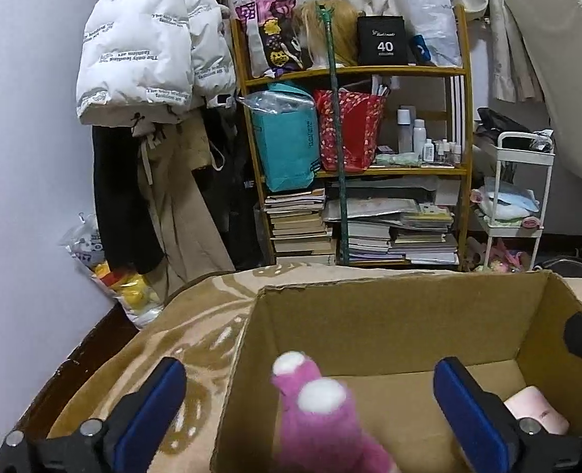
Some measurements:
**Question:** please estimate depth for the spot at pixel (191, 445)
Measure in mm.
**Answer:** I'd estimate 225 millimetres.

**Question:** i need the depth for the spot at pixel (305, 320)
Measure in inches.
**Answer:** Looks like 9.2 inches.

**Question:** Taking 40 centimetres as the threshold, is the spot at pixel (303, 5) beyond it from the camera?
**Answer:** yes

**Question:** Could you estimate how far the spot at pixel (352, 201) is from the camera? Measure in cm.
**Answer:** About 102.5 centimetres.

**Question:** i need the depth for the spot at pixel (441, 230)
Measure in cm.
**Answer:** Looks like 96.6 centimetres.

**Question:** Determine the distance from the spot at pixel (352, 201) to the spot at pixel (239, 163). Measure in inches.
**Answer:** Somewhere around 16.3 inches.

